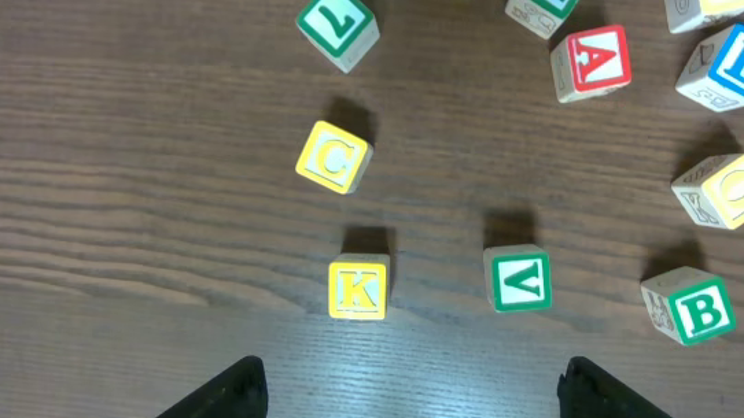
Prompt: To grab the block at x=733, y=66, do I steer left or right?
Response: For the block at x=733, y=66, it's right.

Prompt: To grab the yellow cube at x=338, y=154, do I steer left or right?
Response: For the yellow cube at x=338, y=154, it's left.

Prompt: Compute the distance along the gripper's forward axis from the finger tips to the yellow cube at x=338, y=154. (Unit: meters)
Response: 0.152 m from the fingertips.

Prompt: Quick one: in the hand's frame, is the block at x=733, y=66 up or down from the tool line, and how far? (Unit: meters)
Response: Move the gripper 0.047 m up.

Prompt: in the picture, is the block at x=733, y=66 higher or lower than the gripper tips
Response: In the picture, the block at x=733, y=66 appears higher than the gripper tips.

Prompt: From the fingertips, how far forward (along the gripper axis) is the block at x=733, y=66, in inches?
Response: Approx. 6.4 in.

